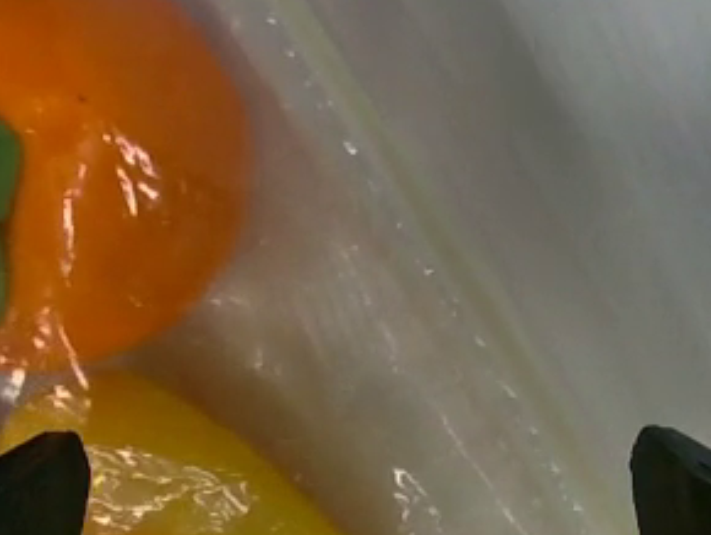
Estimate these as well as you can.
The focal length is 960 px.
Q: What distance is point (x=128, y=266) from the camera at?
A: 0.166 m
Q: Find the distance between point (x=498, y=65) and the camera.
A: 0.178 m
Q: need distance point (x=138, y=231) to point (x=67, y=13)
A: 0.037 m
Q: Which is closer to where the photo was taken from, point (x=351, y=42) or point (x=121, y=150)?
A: point (x=121, y=150)
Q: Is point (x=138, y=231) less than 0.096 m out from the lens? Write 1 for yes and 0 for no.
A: 0
